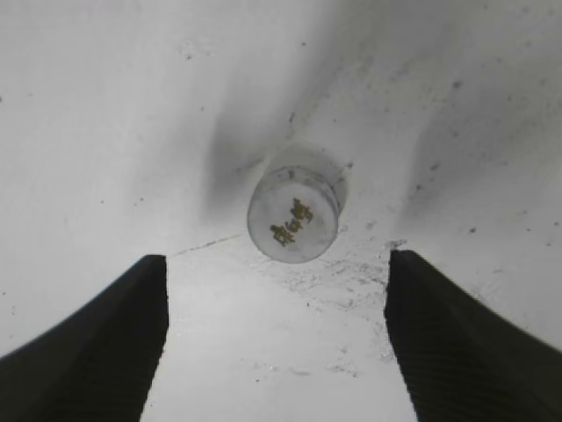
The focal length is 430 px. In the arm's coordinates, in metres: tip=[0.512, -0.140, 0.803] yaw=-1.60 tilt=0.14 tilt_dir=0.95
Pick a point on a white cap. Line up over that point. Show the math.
White cap: pixel (294, 214)
Going straight down, the gripper lands at: (285, 248)
Error right in the image ~ 0.003 m
Error up in the image ~ 0.011 m
Image right, in the arm's axes = (cos(yaw), sin(yaw)) = (cos(-1.60), sin(-1.60)) = (-0.029, -1.000)
Image up, in the arm's axes = (-sin(yaw), cos(yaw)) = (1.000, -0.029)
Move = error right * image right + error up * image up = 0.003 * (-0.029, -1.000) + 0.011 * (1.000, -0.029) = (0.011, -0.003) m
Goal = tip + move = (0.512, -0.140) + (0.011, -0.003) = (0.523, -0.143) m
Distance to move = sqrt(0.011**2 + (-0.003)**2) = 0.011 m
Lined up to begin with (within 0.02 m)? 0.011 < 0.02, so yes
